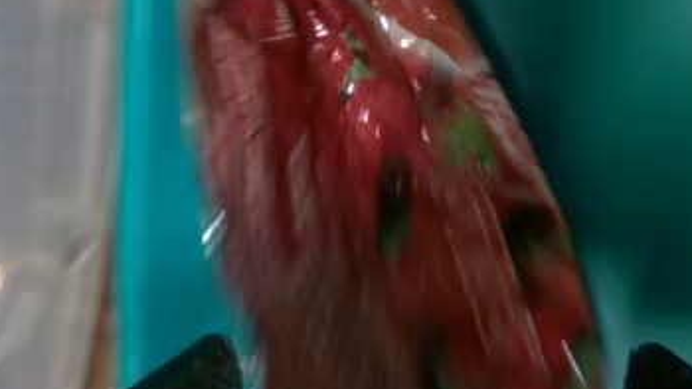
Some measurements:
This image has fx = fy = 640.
which farther the spot at pixel (x=113, y=147) vs the spot at pixel (x=319, y=18): The spot at pixel (x=113, y=147)
depth at the spot at pixel (x=28, y=42): 5.3in
3D distance between the spot at pixel (x=653, y=46) and the spot at pixel (x=159, y=68): 3.2in
the spot at pixel (x=167, y=342) depth estimate: 5.0in
distance between the spot at pixel (x=103, y=342) and the spot at pixel (x=319, y=18): 3.6in
the spot at pixel (x=159, y=68) depth from viewpoint: 4.5in
